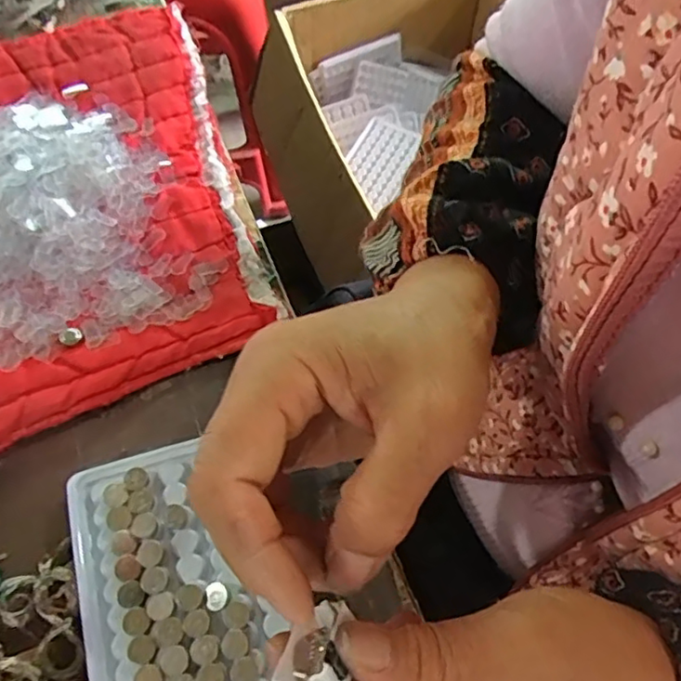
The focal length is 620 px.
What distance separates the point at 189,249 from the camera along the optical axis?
0.378 meters

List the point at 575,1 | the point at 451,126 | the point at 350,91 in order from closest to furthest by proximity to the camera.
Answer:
1. the point at 575,1
2. the point at 451,126
3. the point at 350,91

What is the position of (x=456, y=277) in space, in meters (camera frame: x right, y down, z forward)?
(0.041, -0.022, 0.222)

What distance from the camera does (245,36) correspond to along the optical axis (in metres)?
1.131

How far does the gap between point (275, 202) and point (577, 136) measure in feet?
3.710

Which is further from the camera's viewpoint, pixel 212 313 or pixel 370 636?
pixel 212 313

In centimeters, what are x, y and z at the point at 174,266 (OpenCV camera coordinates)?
(-9.7, -4.3, 37.1)

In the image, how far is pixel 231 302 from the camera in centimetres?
35.8

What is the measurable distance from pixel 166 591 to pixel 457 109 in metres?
0.266

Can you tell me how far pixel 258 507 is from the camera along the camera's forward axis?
6.54 inches

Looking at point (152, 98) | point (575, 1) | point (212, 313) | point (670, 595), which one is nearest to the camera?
point (670, 595)

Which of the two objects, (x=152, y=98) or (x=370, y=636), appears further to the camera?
(x=152, y=98)

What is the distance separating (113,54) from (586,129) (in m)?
0.385

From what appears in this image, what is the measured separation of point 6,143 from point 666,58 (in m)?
0.378

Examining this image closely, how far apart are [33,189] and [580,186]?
12.57 inches

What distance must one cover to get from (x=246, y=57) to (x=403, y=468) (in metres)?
1.158

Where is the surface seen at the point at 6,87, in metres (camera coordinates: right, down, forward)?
(-0.232, -0.175, 0.448)

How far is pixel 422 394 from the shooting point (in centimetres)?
17.7

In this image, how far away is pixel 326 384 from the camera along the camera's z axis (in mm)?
183

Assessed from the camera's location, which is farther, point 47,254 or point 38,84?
point 38,84

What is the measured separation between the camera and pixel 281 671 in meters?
0.170

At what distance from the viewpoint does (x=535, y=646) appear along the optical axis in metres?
0.174

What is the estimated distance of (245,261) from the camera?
374mm
